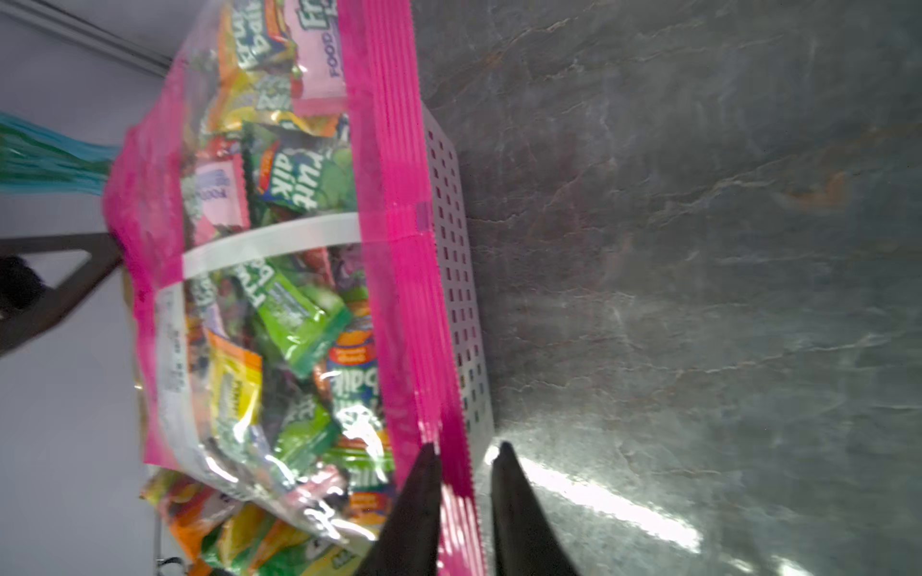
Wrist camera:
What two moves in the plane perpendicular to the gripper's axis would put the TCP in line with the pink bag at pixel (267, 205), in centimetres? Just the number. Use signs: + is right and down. -7.3, -5.8
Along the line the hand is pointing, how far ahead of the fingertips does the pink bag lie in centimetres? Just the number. 5.6
